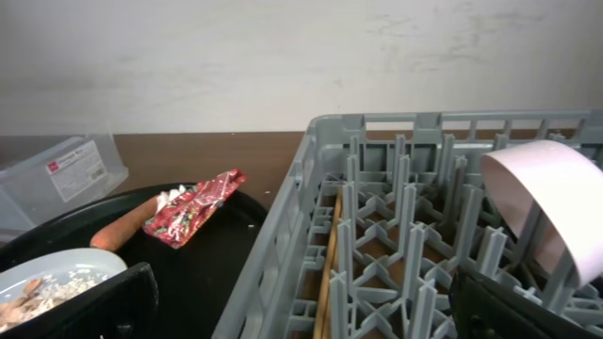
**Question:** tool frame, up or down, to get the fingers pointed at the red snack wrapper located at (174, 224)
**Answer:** Move down.

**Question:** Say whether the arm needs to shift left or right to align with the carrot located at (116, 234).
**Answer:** Pretty sure it's left.

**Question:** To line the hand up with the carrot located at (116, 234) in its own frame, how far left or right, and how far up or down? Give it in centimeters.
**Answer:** It's 21.8 centimetres to the left and 14.9 centimetres down.

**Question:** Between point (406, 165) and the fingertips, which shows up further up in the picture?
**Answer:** In the picture, point (406, 165) appears further up.

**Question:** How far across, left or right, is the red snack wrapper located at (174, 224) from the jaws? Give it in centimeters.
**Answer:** Roughly 15.1 centimetres to the left.

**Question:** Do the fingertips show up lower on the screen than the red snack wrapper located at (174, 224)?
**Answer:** Yes.

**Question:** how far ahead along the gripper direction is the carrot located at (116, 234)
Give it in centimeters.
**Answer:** Something like 22.2 centimetres.

